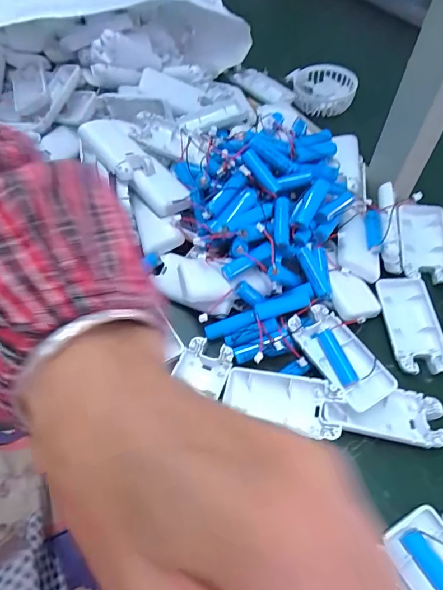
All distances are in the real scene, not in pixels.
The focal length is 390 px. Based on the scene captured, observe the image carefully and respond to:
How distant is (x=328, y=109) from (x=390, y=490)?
0.474 metres

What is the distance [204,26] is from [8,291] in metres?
0.565

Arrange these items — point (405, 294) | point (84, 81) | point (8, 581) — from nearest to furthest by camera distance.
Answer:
point (8, 581), point (405, 294), point (84, 81)

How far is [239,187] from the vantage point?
0.369 meters

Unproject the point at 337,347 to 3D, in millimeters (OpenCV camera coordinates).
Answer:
(97, 44, 329)

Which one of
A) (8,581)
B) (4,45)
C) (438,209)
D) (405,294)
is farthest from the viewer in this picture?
(4,45)

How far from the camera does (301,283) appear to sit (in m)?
0.363

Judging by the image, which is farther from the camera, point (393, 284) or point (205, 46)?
point (205, 46)

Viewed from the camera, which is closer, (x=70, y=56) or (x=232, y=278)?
(x=232, y=278)

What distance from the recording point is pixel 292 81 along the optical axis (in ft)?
1.865

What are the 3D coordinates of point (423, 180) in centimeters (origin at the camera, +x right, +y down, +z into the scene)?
(34.9, -19.7, 68.8)

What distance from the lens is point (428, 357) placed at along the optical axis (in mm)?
342

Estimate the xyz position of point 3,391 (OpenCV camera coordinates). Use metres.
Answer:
(-0.072, 0.032, 0.129)

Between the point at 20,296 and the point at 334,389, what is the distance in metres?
0.242

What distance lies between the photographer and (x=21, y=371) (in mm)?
125

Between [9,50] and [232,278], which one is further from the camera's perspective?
[9,50]

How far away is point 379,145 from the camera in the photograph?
40.9 cm

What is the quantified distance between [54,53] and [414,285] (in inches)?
21.11

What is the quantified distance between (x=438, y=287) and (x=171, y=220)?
0.879ft

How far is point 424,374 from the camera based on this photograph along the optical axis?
343mm

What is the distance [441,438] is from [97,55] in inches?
20.98

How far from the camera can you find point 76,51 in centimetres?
49.5

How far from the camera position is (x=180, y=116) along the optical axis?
0.479 meters
